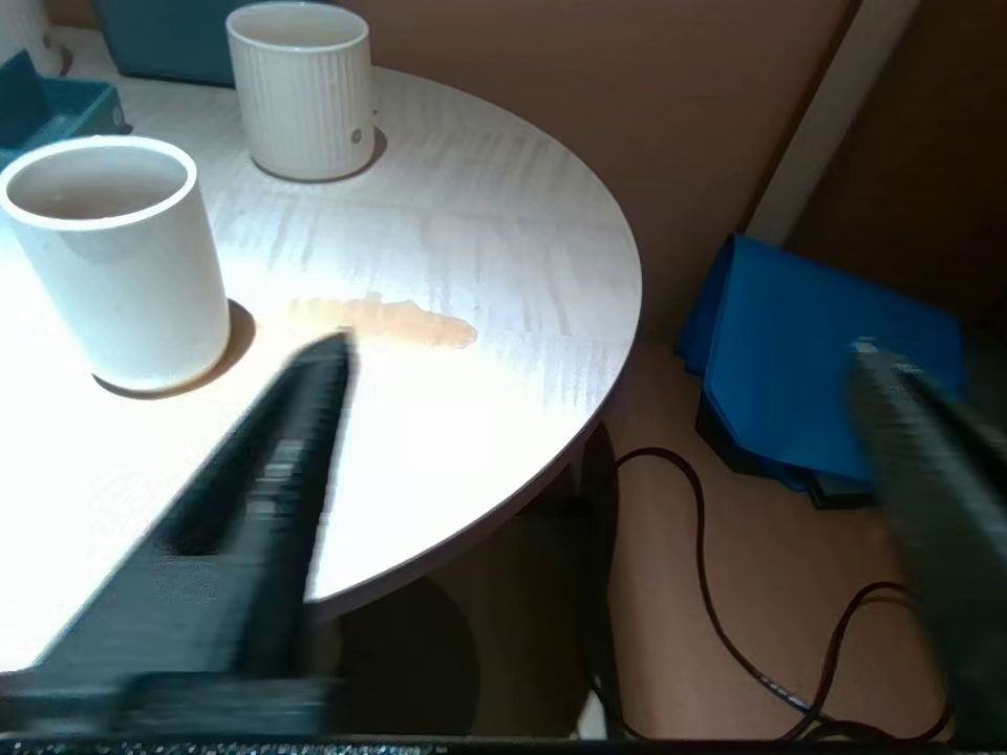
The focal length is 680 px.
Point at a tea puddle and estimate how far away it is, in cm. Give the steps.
Pixel: (386, 319)
Opposite edges: (285, 306), (477, 331)
Size in pixels = sqrt((477 - 285)**2 + (331 - 306)**2) = 194 px
Real size ~ 11.0 cm
Distance from the camera = focal length * real size / size in pixels = 680 * 11.0 / 194 = 38.6 cm
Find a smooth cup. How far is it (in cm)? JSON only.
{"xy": [119, 274], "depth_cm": 27.0}
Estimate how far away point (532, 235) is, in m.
0.465
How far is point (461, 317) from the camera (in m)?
0.393
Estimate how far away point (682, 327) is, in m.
0.865
